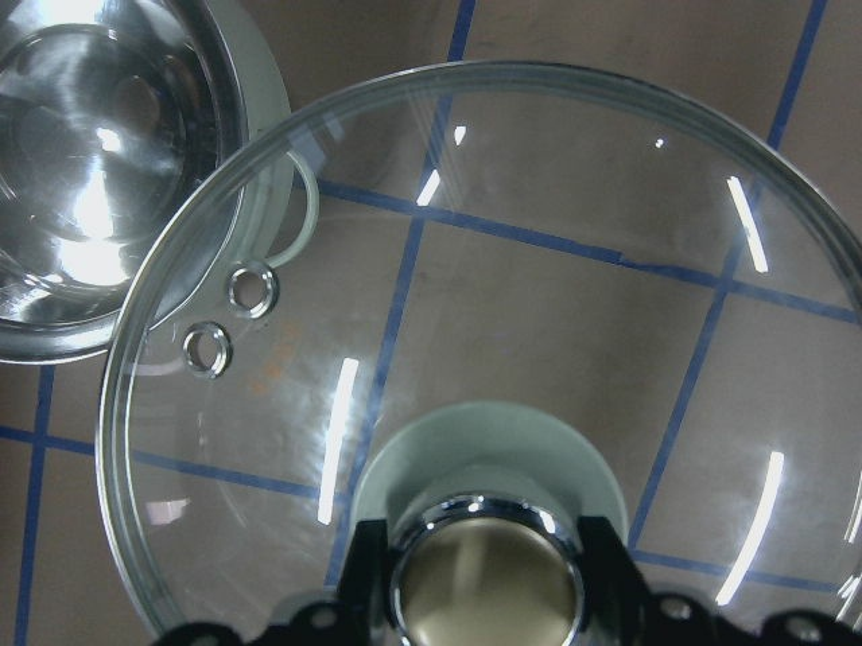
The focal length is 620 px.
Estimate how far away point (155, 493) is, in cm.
20.7
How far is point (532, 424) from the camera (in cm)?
14.8
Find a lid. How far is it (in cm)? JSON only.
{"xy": [558, 241], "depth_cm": 41.7}
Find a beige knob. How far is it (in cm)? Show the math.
Position in the image: (486, 579)
Endpoints: (396, 582), (573, 582)
Size in the image = 573 - 396 = 177 px
Real size: about 3.6 cm
Depth = focal length * real size / size in the image = 620 * 3.6 / 177 = 12.6 cm
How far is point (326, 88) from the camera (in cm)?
42.6
